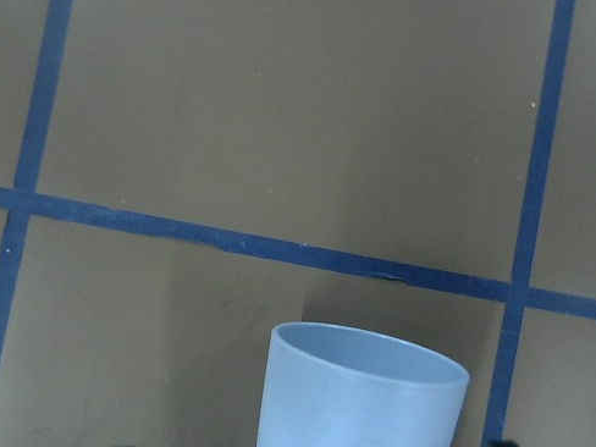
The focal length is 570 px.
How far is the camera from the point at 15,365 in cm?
24.2

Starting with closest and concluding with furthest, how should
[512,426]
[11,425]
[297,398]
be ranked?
1. [297,398]
2. [11,425]
3. [512,426]

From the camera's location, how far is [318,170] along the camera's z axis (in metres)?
0.27

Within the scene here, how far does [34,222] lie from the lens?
248 mm

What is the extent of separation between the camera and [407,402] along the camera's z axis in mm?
197

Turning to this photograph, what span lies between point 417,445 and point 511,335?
0.332 feet

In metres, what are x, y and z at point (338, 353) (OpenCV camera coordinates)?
(0.019, 0.059, 0.257)

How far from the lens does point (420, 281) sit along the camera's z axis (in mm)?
273

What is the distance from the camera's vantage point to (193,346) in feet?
0.84

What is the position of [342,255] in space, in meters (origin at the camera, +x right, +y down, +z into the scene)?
(0.021, 0.015, 0.268)

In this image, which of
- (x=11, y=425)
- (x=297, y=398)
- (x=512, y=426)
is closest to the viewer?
(x=297, y=398)

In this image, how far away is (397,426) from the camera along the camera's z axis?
0.645 ft

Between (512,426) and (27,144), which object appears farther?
(512,426)

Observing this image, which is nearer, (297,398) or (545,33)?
(297,398)

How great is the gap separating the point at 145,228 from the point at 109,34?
90 mm

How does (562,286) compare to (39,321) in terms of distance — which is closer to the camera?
(39,321)

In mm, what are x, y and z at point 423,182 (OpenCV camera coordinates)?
(60, -19, 276)

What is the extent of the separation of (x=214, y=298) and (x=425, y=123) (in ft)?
0.43

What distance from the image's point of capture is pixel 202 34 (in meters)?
0.26

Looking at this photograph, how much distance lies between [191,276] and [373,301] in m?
0.09

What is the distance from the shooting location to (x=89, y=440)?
9.65 inches

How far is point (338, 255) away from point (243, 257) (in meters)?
0.04

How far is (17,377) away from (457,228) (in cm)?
21.5
